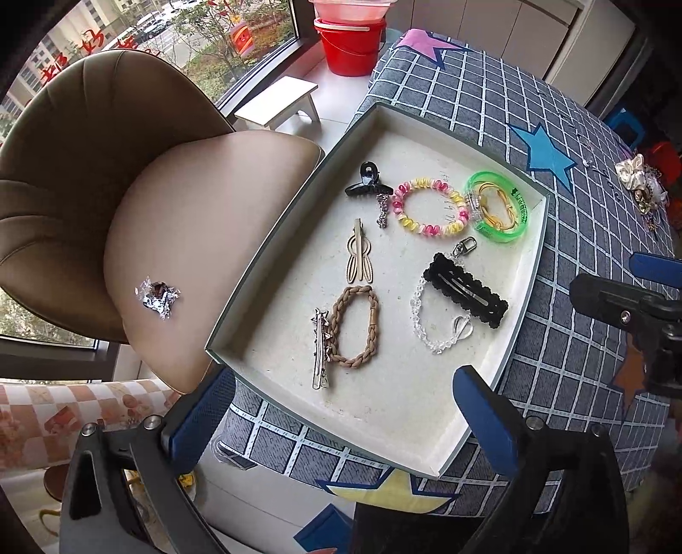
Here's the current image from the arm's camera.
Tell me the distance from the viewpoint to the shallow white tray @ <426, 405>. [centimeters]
About 20.0 centimeters.
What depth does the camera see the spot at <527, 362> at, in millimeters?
About 205 millimeters.
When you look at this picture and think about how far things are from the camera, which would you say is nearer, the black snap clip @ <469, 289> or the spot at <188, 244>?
The black snap clip @ <469, 289>.
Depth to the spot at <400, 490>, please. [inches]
About 7.2 inches.
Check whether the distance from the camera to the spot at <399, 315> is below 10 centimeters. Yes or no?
No.
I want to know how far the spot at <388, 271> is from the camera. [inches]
About 8.7 inches.
